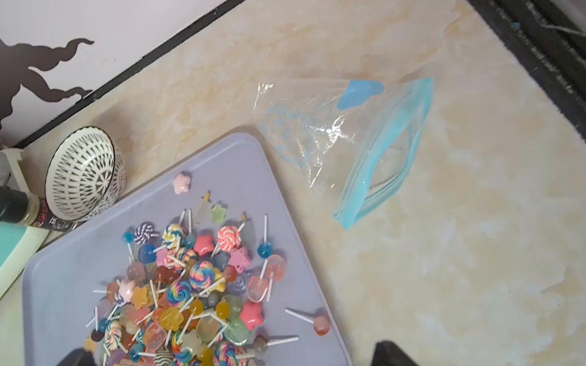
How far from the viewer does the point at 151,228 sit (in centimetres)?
40.0

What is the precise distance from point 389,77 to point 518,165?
5.40 inches

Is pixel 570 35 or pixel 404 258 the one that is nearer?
pixel 404 258

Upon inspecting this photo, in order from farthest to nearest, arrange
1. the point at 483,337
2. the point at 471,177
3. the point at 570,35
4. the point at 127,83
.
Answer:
the point at 127,83
the point at 570,35
the point at 471,177
the point at 483,337

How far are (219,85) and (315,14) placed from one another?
5.71 inches

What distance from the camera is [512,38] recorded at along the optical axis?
0.372 m

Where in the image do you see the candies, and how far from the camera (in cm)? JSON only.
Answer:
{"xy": [179, 316], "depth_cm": 34.4}

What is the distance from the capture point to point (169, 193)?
16.19 inches

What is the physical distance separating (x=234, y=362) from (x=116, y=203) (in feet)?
0.772

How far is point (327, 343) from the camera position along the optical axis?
0.320 m

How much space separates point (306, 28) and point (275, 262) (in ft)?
0.882

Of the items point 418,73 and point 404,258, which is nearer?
point 404,258

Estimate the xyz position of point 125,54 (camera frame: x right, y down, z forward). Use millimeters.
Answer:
(-267, -191, 497)

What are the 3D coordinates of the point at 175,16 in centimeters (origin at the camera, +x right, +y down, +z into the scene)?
(-17.8, -23.5, 48.6)

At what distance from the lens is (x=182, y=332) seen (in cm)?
34.2

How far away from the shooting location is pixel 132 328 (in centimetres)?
36.0

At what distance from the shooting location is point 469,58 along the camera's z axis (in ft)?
1.196

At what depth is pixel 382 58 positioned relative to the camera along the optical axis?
1.277ft
